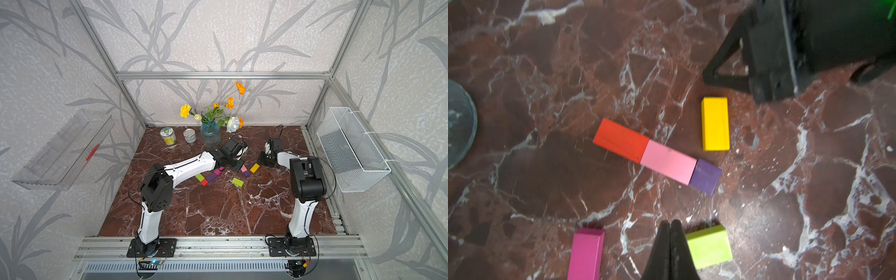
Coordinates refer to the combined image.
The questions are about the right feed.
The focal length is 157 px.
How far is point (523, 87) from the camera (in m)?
0.202
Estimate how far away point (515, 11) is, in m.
0.215
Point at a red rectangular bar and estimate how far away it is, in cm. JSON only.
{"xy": [621, 140], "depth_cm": 18.2}
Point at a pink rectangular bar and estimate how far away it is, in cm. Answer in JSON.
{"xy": [668, 166], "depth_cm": 18.0}
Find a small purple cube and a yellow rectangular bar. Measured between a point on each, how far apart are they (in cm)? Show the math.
Small purple cube: at (705, 176), depth ≈ 18.0 cm
Yellow rectangular bar: at (715, 123), depth ≈ 18.8 cm
Difference in the image plane ≈ 5.9 cm
Depth difference = 18.8 − 18.0 = 0.8 cm
Total distance = √(difference in the image plane² + depth difference²) = √(5.9² + 0.8²) = 6.0 cm
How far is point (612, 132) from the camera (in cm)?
18.3
